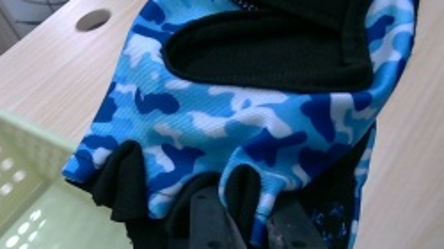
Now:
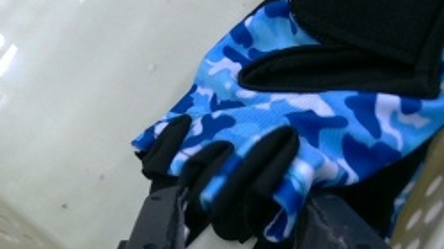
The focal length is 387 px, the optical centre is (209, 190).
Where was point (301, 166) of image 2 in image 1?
moved
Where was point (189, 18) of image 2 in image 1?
out of view
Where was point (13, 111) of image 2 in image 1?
out of view
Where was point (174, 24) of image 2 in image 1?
out of view
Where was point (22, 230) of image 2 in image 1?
out of view
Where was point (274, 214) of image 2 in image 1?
on the gripper
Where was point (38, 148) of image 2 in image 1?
out of view
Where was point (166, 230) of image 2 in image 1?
on the gripper
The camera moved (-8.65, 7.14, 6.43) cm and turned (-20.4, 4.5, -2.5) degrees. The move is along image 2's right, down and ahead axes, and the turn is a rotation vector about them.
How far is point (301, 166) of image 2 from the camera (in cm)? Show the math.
In image 1: it moved, so can't triangulate
Depth ≈ 8.7 cm
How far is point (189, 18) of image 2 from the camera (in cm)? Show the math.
In image 1: out of view, so can't triangulate
Depth ≈ 20.1 cm
